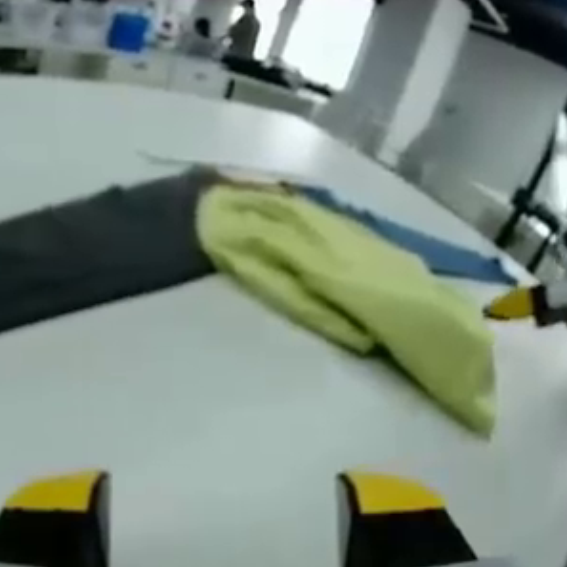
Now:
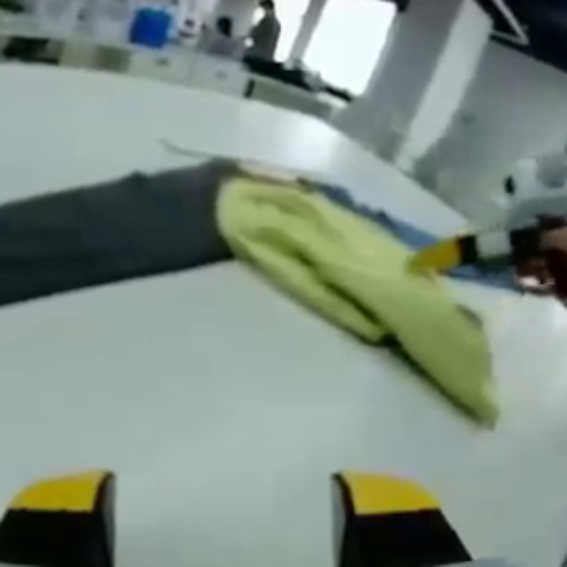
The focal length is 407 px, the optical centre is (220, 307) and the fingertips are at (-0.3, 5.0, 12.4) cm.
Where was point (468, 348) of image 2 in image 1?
[463, 357]
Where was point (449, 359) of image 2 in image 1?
[443, 369]
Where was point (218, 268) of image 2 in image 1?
[201, 284]
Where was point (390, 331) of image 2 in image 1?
[380, 341]
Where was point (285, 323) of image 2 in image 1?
[273, 338]
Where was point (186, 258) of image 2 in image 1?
[168, 276]
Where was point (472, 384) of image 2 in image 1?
[467, 395]
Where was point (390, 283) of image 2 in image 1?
[378, 290]
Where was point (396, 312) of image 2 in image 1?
[386, 320]
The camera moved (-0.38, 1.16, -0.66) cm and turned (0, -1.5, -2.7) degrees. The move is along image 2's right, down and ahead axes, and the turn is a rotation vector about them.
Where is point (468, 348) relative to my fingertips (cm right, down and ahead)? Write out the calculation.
Match in image 1: (463, 357)
Lens distortion: too large to triangulate
Estimated depth ≈ 26.2 cm
Right of the camera ≈ 18.6 cm
Down from the camera ≈ 3.1 cm
Offset = (right, down, depth) - fingertips = (18.6, 3.1, 26.2) - (-0.3, 5.0, 12.4) = (18.9, -1.9, 13.8) cm
Between the fingers? no
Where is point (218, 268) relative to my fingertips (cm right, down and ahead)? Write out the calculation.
Match in image 1: (201, 284)
Lens distortion: small
Without the rotation = (201, 284) rotated by (0, 1.5, 2.7) degrees = (213, 283)
Parallax in y = 283 - 268 = 15 px
Pixels from centre = 283 - 307 = -24 px
Depth = (focal length × move down - pixels from centre × move ahead) / parallax = (407 × 1.16 - (-24) × (-0.66)) / 15 = (472.12 - 15.84) / 15 = 456.28 / 15 = 30.4 cm
Right of the camera = (x - centre x) × depth / focal length = (218 - 220) × 30.4 / 407 = -0.1 cm
Down from the camera = (y - centre y) × depth / focal length = (268 - 307) × 30.4 / 407 = -2.9 cm
Offset = (right, down, depth) - fingertips = (-0.1, -2.9, 30.4) - (-0.3, 5.0, 12.4) = (0.2, -7.9, 18.0) cm
Between the fingers? no
